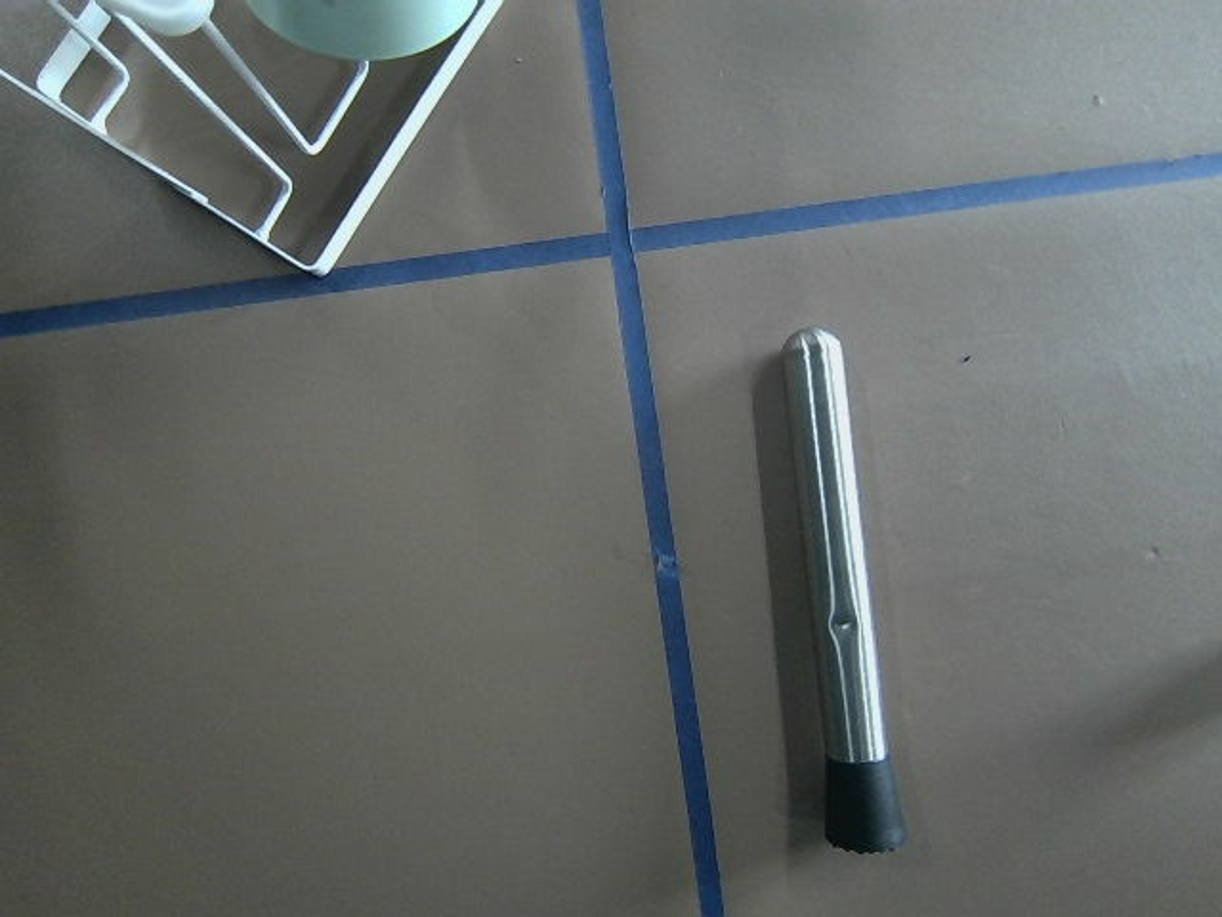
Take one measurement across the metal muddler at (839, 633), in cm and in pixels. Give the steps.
Physical span ≈ 20.8 cm
Edges: (799, 332), (868, 851)
Apparent span = √((868 − 799)² + (851 − 332)²) = 524 px
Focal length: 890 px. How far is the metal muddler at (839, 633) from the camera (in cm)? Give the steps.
Depth = focal length × physical span / apparent span = 890 × 20.8 / 524 = 35.3 cm
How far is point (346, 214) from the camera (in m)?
0.359
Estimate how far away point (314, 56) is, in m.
0.356
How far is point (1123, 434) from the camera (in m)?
0.373
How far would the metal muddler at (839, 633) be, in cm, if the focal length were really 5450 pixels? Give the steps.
Depth = focal length × physical span / apparent span = 5450 × 20.8 / 524 = 216.3 cm
